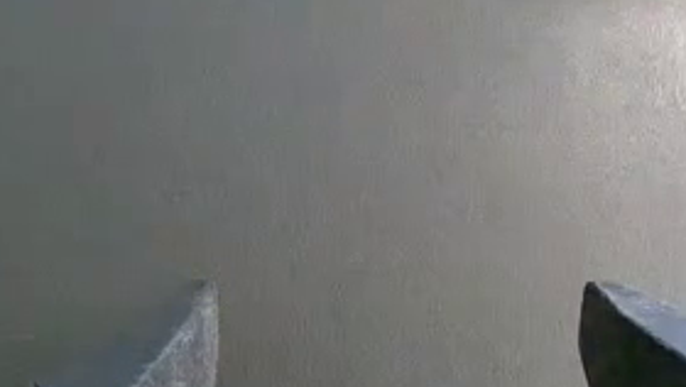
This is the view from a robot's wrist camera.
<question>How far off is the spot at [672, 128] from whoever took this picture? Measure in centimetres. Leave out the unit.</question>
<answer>18.7</answer>
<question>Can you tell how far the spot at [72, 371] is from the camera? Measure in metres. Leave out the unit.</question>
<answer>0.075</answer>
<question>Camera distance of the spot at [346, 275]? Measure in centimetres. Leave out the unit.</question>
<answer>14.2</answer>
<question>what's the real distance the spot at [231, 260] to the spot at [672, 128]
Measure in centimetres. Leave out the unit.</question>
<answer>11.3</answer>
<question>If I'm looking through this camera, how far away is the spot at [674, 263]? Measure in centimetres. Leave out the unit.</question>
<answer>17.3</answer>
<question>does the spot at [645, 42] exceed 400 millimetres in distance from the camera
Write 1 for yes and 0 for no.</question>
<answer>0</answer>
